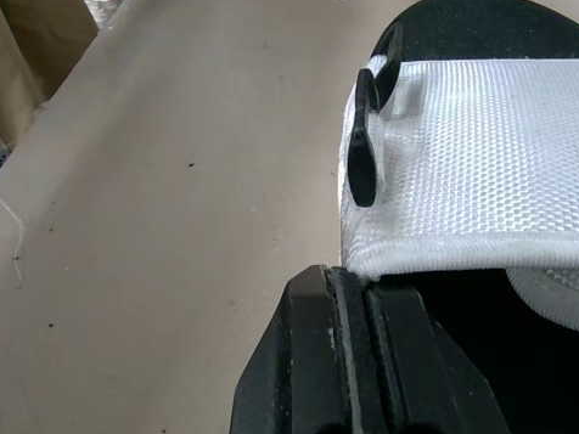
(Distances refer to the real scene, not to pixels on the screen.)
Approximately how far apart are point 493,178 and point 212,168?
0.339ft

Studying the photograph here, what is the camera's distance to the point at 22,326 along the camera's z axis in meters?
0.131

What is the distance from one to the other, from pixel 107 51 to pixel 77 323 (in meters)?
0.135

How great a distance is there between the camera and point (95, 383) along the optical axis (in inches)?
4.66

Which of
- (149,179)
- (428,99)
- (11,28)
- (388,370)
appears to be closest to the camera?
(388,370)

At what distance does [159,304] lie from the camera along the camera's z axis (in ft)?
0.432

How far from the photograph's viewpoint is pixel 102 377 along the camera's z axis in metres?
0.119

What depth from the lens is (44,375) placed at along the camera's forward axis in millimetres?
121

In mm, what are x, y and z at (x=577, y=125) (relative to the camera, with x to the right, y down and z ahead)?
(58, -18, 94)

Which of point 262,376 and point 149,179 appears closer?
point 262,376

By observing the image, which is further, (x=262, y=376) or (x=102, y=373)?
(x=102, y=373)

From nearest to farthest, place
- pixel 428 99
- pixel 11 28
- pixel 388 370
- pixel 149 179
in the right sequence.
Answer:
pixel 388 370 < pixel 428 99 < pixel 149 179 < pixel 11 28

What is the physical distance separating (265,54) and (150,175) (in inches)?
3.22

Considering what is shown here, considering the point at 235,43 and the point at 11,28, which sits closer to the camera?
the point at 235,43

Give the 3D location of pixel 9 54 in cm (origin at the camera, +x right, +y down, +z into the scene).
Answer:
(-38.6, -22.4, 67.1)

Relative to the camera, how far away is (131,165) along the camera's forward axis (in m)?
0.168

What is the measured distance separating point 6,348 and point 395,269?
109 mm

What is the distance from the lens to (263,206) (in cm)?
15.2

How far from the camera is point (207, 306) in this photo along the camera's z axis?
13.0 cm

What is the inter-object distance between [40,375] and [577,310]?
12.5 centimetres

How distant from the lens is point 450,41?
0.427 ft

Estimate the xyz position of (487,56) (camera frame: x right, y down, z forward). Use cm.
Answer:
(5.3, -4.3, 12.6)

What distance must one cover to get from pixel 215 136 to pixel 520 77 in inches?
4.08
